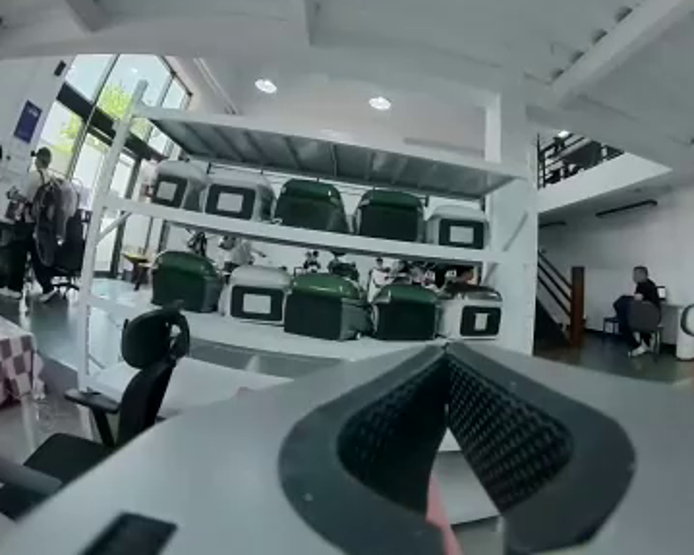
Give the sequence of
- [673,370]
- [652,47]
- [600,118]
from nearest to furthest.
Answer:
[652,47] → [600,118] → [673,370]

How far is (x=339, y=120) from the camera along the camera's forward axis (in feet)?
17.344

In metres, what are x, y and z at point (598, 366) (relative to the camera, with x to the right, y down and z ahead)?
(2.814, 1.270, 2.704)

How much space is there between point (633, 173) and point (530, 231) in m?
2.894

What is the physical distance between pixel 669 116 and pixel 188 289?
3716 millimetres

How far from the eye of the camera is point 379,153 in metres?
1.235

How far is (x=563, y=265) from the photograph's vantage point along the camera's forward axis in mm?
4508

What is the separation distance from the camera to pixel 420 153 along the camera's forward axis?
1123 mm

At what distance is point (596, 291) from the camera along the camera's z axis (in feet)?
12.528

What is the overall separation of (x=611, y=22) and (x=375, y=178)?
177.5 cm

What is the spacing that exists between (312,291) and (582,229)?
5.058m

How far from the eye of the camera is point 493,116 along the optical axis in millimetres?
1611

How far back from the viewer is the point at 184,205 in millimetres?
1327

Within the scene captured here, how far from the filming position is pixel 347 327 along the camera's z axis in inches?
48.70

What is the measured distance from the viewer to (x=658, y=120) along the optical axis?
1364mm

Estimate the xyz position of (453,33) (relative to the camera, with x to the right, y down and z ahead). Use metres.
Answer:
(0.601, -1.546, 1.348)

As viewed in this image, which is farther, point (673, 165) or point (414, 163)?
point (673, 165)

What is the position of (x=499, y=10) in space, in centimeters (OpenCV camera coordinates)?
(79.4, -151.2, 104.6)

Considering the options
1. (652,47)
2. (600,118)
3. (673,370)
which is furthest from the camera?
(673,370)

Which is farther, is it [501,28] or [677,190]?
[677,190]

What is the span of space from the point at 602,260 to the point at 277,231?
5.020m

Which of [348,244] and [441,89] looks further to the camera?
[441,89]

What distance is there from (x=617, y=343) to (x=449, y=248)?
167.59 inches
